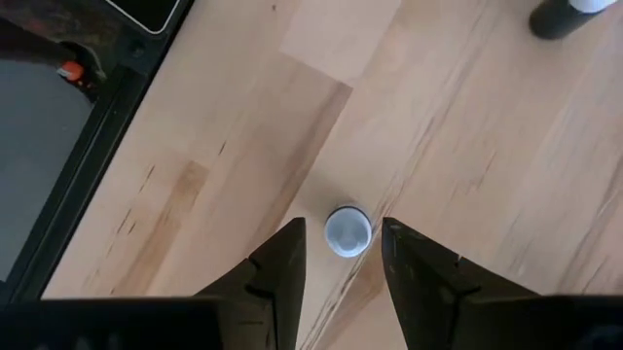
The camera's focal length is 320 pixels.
(1) What would you say the width of the white cap is?
Solution: 19 mm
(2) Checking: how far is the white cap from my camera right now?
Solution: 120 mm
